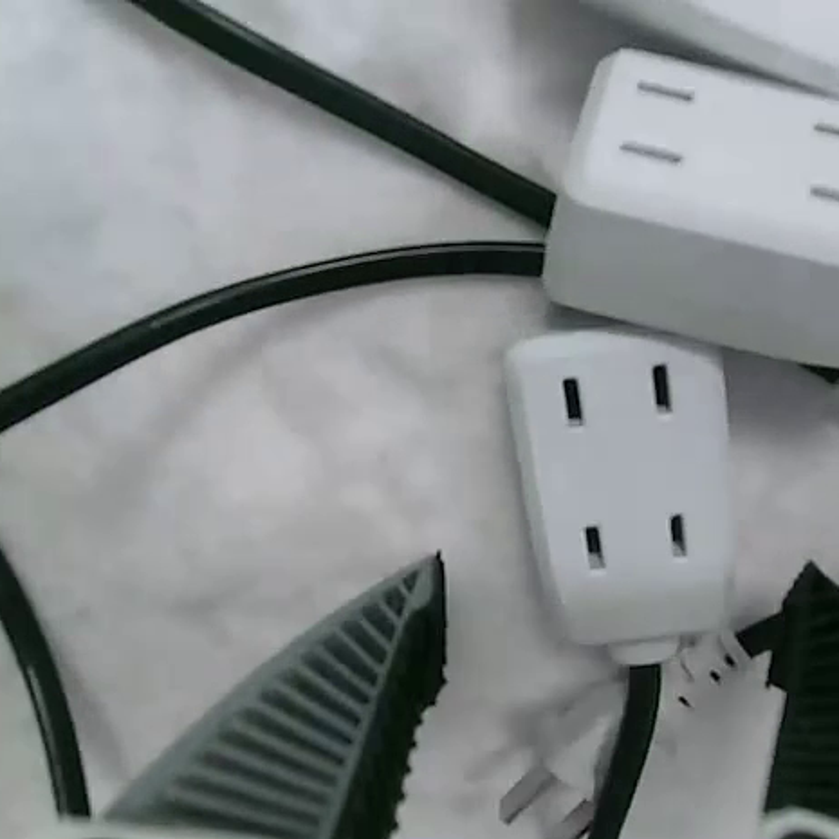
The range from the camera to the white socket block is 107 mm.
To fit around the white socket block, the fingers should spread 27 mm.
